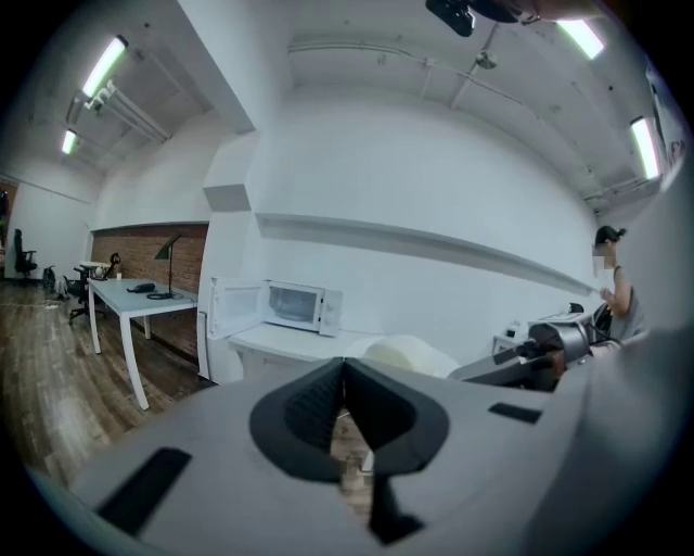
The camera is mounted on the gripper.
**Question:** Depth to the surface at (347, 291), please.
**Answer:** 1216 mm.

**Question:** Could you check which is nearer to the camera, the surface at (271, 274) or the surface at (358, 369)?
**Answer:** The surface at (358, 369).

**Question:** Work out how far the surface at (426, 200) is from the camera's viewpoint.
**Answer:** 1065 mm.

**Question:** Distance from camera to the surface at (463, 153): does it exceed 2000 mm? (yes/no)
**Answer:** No.

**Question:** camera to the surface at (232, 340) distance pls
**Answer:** 614 mm.

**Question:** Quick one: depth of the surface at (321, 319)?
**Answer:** 843 mm.

